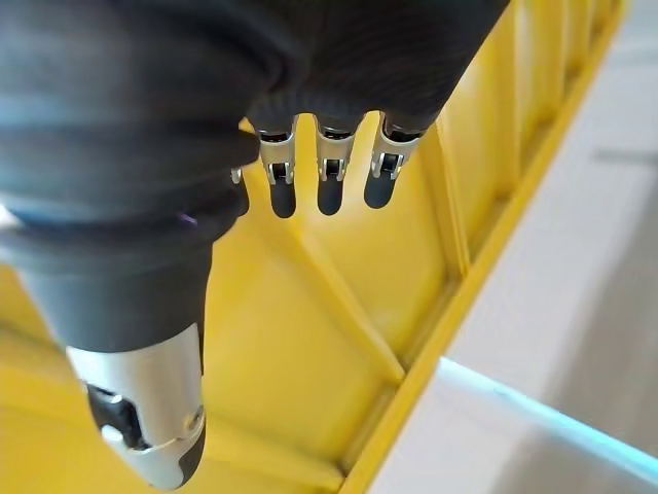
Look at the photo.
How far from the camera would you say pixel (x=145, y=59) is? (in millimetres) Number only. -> 43
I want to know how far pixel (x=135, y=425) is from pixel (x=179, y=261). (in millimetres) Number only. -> 40
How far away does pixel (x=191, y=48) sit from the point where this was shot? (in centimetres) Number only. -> 4.5
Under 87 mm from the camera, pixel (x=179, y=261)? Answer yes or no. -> yes
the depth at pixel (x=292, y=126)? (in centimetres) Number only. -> 13.9
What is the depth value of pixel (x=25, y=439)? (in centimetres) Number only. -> 23.8
